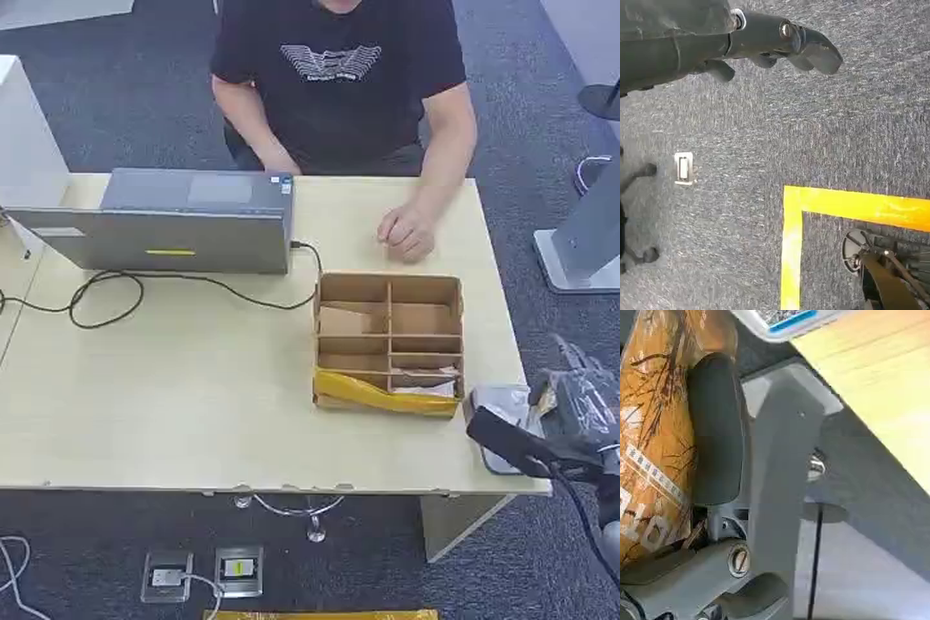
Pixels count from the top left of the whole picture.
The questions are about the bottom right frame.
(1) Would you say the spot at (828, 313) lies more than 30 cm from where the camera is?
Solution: No
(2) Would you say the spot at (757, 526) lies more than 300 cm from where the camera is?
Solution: No
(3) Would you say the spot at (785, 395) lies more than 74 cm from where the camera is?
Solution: Yes
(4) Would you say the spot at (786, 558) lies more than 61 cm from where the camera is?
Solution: Yes
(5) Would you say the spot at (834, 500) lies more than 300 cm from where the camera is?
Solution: No
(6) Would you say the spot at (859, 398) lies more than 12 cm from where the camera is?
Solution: Yes
